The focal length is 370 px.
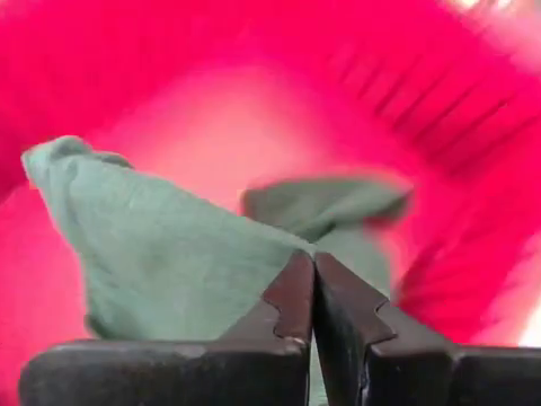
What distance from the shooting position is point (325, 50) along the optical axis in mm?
487

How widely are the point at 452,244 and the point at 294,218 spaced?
0.536ft

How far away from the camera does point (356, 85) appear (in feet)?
1.59

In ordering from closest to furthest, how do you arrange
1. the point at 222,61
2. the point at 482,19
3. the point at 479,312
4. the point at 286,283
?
the point at 286,283 → the point at 479,312 → the point at 482,19 → the point at 222,61

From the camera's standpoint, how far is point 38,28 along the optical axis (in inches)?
11.46

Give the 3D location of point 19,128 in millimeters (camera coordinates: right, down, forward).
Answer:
(-237, -71, 340)

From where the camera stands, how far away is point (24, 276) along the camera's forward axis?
0.35 meters

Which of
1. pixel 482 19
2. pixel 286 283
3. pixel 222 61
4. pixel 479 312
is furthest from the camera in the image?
pixel 222 61

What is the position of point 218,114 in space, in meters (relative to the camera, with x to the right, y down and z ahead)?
(-0.064, -0.108, 0.448)

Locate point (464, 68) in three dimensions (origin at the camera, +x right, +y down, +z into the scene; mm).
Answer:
(202, -140, 379)

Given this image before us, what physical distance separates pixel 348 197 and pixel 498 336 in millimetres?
200

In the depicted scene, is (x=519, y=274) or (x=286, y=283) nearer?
(x=286, y=283)

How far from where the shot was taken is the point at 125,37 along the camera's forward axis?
36.4 cm

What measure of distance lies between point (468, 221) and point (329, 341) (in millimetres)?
362

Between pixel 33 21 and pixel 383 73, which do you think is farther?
pixel 383 73

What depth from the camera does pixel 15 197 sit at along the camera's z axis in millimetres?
377

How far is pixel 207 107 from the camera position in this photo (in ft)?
1.47

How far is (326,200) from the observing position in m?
0.39

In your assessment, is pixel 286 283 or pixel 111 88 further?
pixel 111 88

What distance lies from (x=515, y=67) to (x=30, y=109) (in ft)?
1.50

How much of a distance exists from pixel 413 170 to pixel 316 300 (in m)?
0.42

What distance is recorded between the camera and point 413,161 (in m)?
0.47
